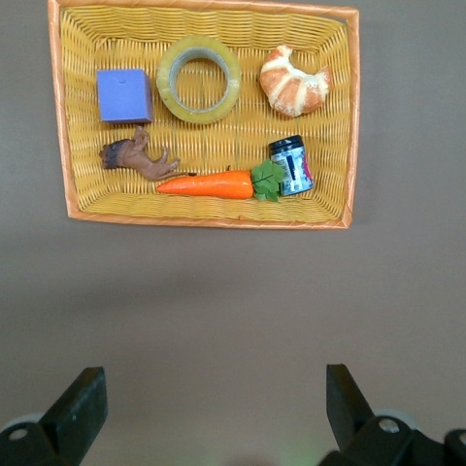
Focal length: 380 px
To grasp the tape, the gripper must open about 0.109 metres.
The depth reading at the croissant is 0.503 metres.
